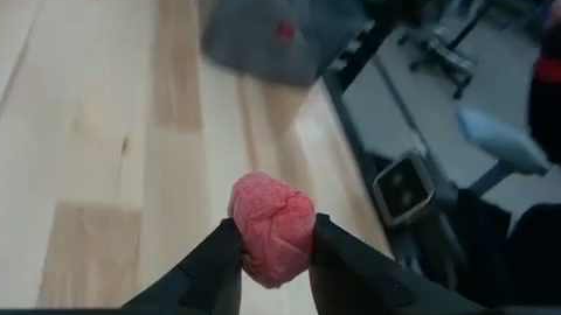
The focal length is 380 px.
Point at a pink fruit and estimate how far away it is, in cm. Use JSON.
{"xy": [271, 226], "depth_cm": 9.8}
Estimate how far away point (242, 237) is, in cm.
10.0
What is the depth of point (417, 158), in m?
0.283
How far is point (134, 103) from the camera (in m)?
0.284
